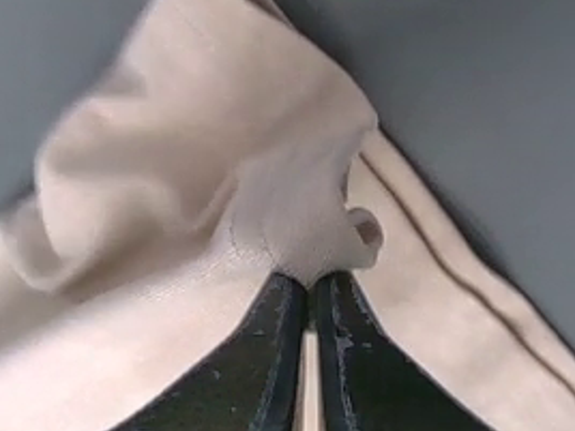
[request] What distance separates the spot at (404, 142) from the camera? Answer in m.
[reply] approx. 0.196 meters
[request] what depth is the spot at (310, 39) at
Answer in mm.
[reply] approx. 193 millimeters
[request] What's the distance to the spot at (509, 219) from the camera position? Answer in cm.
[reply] approx. 19.3 centimeters
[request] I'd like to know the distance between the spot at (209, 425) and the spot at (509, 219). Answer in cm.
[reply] approx. 12.8 centimeters
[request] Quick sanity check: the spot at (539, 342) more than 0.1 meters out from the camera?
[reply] yes
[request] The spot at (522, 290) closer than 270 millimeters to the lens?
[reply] yes
